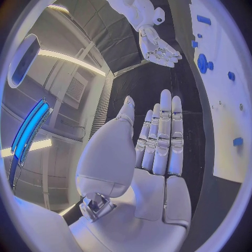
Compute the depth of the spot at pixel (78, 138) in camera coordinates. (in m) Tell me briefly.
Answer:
The camera is 1.8 m from the spot at pixel (78, 138).
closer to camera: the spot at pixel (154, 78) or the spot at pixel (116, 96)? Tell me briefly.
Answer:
Looks like the spot at pixel (154, 78).
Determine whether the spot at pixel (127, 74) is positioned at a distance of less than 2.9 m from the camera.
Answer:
Yes
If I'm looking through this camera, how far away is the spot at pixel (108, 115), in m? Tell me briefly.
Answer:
Maybe 1.3 m.
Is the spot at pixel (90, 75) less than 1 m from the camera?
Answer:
No
